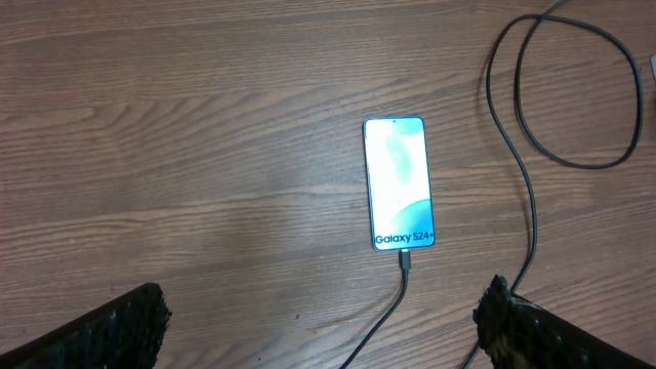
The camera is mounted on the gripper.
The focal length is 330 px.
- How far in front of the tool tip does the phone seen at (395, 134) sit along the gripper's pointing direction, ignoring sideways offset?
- roughly 31.7 cm
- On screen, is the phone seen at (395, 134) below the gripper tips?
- no
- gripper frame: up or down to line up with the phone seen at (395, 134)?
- down
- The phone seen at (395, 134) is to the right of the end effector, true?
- yes
